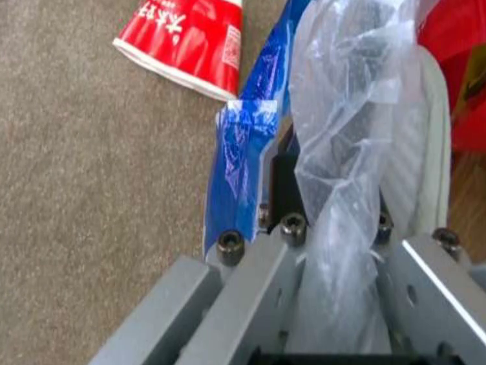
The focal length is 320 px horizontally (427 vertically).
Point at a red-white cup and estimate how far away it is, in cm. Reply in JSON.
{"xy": [185, 37], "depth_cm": 38.3}
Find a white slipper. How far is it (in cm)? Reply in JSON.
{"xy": [430, 129], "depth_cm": 11.2}
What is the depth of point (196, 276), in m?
0.078
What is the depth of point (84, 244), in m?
0.330
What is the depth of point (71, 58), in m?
0.387
